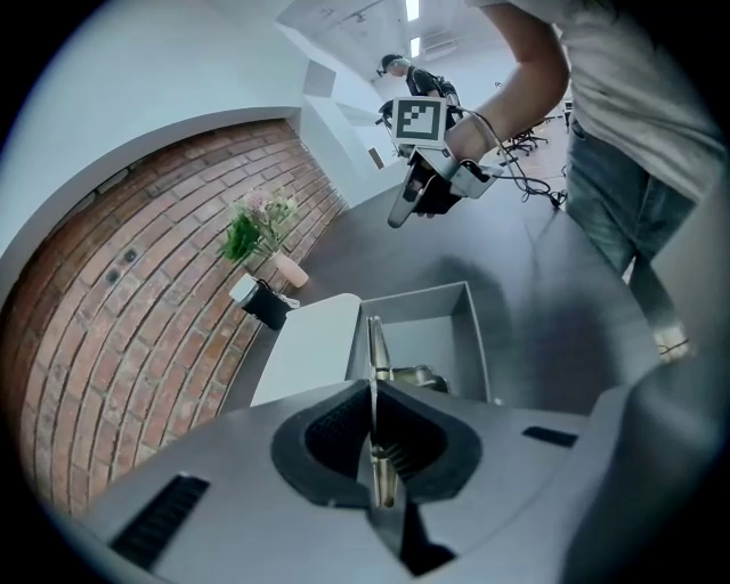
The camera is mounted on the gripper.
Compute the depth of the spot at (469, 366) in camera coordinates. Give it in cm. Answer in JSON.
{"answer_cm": 15.5}
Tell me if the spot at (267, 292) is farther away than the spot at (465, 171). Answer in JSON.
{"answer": true}
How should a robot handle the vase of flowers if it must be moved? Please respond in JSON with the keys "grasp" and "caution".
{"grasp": "Hold the body of the vase gently but securely, below the flowers.", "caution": "Keep it upright, move it slowly, and avoid crushing the petals or leaves."}
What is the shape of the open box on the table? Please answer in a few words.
Rectangular, with low sides.
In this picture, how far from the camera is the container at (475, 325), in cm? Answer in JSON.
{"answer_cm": 13.2}
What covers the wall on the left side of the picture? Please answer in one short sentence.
The wall on the left is covered in reddish-brown brickwork.
